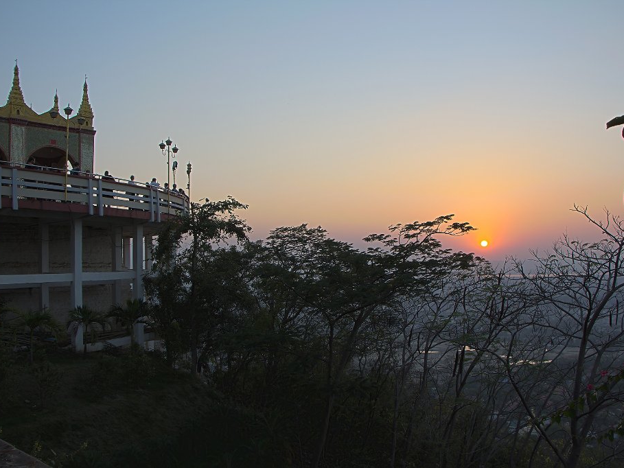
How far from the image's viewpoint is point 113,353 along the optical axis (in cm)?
1749

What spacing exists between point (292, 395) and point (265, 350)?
1780 mm

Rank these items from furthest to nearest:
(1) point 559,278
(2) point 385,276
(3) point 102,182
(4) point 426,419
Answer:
(3) point 102,182 → (4) point 426,419 → (2) point 385,276 → (1) point 559,278

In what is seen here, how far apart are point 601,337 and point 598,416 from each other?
571 cm

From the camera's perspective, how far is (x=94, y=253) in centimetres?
2036

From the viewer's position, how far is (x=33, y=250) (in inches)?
738

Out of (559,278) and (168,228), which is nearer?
(559,278)

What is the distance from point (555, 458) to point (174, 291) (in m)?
13.1

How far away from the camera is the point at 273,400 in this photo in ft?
46.9

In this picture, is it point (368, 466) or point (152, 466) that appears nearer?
point (152, 466)

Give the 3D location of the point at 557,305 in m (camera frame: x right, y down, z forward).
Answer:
(4.32, 1.25, 9.46)

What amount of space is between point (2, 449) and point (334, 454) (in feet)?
37.9

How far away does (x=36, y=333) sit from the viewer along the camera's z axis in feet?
51.7

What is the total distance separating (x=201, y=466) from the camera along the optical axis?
11375 mm

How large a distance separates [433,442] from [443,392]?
7.73 ft

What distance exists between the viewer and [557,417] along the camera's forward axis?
5876 mm

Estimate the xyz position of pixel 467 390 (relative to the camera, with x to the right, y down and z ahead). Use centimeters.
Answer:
(613, 615, 2118)

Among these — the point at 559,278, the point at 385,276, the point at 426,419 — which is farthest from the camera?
the point at 426,419

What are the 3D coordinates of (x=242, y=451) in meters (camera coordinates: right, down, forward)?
(-1.62, 5.09, 12.53)

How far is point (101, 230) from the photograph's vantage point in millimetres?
20552

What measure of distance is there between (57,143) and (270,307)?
11.5m

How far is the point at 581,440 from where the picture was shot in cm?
827

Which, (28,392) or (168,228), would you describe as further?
(168,228)
